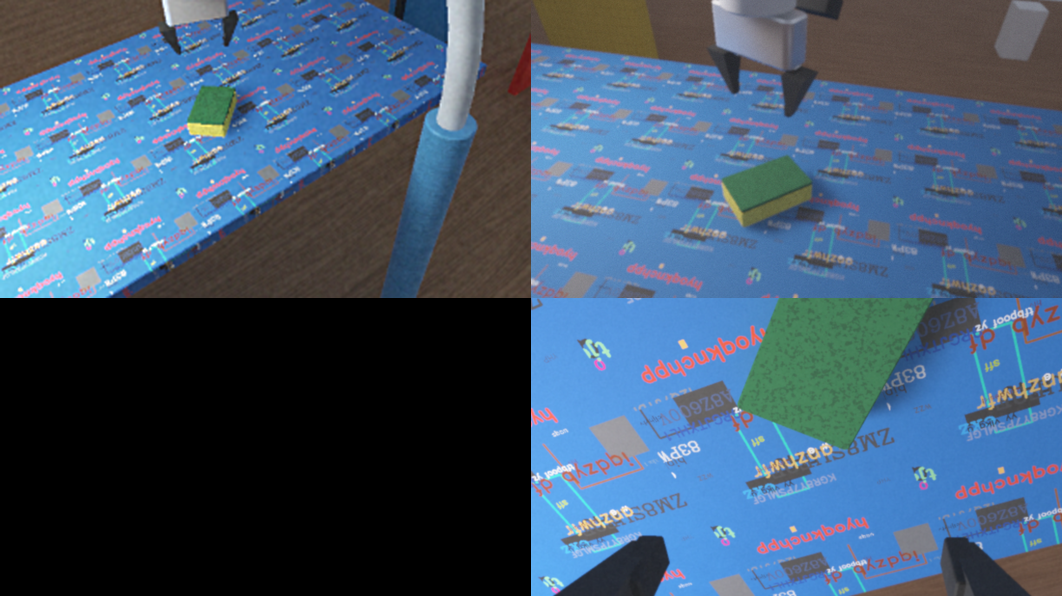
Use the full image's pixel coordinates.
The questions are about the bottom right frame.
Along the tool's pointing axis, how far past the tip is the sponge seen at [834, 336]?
5.0 in
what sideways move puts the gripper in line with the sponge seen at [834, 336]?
Right: 0.2 in
